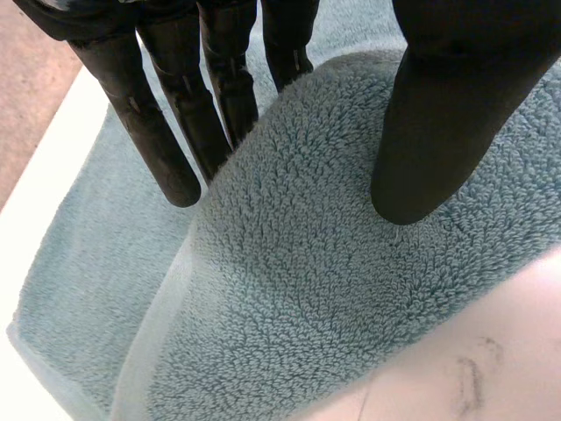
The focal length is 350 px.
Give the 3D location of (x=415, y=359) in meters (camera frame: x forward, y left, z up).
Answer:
(0.115, -0.045, -0.049)

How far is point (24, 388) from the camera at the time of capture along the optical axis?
10.57 inches

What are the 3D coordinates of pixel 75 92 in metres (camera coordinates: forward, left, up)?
(0.482, 0.290, 0.171)

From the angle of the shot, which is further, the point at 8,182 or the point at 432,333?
the point at 8,182

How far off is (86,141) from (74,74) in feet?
0.616

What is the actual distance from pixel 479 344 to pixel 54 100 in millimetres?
587

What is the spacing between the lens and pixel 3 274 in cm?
38.1

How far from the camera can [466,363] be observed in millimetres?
109

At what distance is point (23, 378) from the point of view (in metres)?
0.274

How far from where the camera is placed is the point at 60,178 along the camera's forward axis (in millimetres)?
394

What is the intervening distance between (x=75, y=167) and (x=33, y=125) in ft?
0.567

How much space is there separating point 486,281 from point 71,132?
48.1cm

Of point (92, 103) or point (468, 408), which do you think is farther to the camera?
point (92, 103)

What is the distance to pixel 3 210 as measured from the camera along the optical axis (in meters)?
0.463

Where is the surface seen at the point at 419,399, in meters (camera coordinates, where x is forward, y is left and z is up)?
(0.112, -0.045, -0.061)

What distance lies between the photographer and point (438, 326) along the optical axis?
0.114 m

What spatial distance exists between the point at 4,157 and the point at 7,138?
0.086ft

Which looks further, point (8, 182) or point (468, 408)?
point (8, 182)

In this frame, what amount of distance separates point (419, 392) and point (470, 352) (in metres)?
0.021

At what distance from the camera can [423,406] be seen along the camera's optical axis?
0.363 feet

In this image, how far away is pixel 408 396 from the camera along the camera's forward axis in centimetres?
11.3
